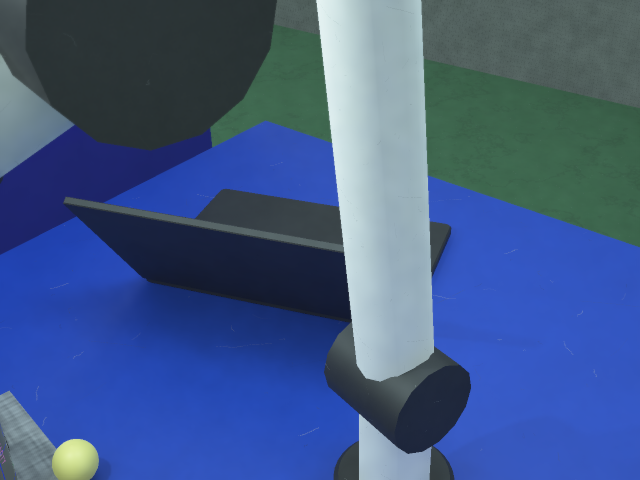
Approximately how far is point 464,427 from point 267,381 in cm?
20.1

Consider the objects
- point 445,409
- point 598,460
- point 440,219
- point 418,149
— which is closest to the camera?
point 418,149

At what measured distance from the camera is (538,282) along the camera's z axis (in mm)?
1003

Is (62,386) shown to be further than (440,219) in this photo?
No

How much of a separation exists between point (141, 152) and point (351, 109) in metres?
0.966

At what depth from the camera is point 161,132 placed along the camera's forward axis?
0.826 ft

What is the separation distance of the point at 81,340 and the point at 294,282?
249 millimetres

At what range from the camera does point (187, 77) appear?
249 millimetres

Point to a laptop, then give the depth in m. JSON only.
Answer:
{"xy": [241, 250], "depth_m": 0.826}

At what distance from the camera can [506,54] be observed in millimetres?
3569

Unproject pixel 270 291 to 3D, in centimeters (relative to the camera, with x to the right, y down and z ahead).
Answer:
(-5.3, 5.5, 92.6)

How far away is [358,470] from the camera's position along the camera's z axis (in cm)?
72.4

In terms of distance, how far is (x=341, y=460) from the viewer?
28.87 inches

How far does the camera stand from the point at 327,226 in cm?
109.6

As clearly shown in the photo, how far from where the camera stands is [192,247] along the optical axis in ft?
2.819

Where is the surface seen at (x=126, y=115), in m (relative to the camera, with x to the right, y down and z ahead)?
(-0.054, -0.035, 0.242)

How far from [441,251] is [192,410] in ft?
1.227

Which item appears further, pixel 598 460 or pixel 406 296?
pixel 598 460
